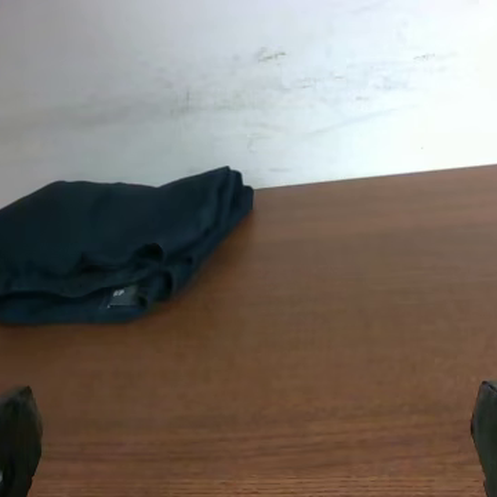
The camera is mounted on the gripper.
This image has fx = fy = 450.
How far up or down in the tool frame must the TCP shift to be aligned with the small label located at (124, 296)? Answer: 14.9 cm down.
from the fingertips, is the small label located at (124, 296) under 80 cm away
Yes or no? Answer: Yes.
